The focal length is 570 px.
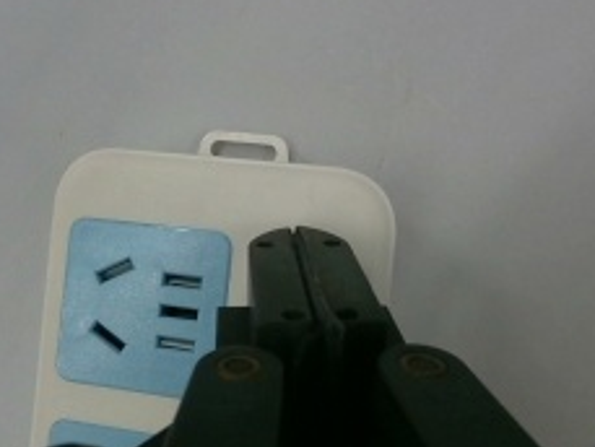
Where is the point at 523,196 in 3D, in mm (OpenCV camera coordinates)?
(53, -6, 138)

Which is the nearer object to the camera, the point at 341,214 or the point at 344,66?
the point at 341,214

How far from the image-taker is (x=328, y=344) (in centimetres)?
7.6

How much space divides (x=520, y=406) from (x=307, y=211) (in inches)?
2.84

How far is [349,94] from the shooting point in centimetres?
14.2

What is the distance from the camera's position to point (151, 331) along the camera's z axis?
0.11 meters

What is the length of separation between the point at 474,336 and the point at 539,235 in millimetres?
28

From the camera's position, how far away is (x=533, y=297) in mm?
137

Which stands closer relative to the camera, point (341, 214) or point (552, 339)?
point (341, 214)

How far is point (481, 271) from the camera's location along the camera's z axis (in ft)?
0.45

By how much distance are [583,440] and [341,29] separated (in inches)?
4.46

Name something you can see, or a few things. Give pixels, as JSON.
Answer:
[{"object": "glossy white power strip", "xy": [219, 302]}]

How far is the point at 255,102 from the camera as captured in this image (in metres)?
0.14

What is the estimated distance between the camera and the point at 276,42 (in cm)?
14.3

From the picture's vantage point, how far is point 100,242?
0.373ft

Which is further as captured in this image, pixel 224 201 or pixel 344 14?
pixel 344 14

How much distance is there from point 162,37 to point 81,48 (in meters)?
0.02

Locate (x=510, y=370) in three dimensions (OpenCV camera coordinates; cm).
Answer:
(5.0, 3.5, 13.7)
